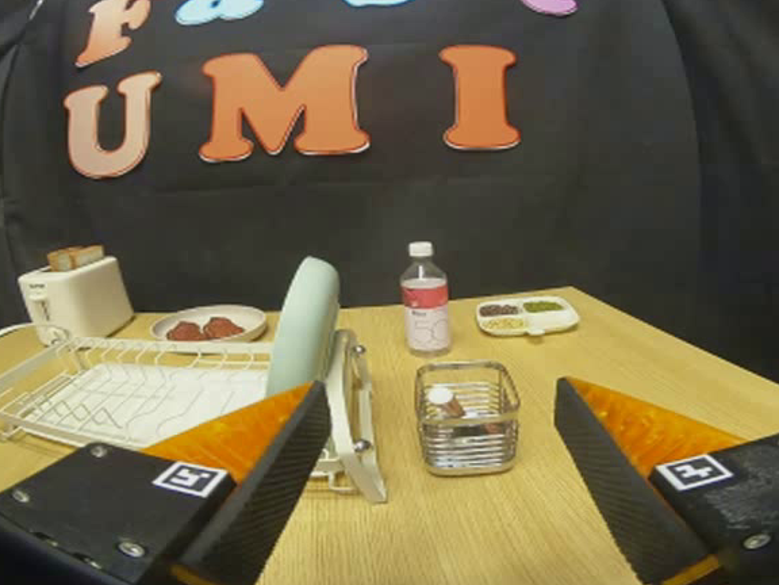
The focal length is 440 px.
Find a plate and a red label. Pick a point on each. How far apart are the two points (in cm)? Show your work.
Plate: at (502, 324), depth ≈ 65.4 cm
Red label: at (430, 297), depth ≈ 55.5 cm
Gap in the image plane ≈ 12.8 cm
Depth gap = 65.4 − 55.5 = 9.9 cm
Distance = √(gap in the image plane² + depth gap²) = √(12.8² + 9.9²) = 16.2 cm
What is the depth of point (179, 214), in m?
0.817
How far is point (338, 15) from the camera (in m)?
0.795
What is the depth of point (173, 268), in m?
0.831
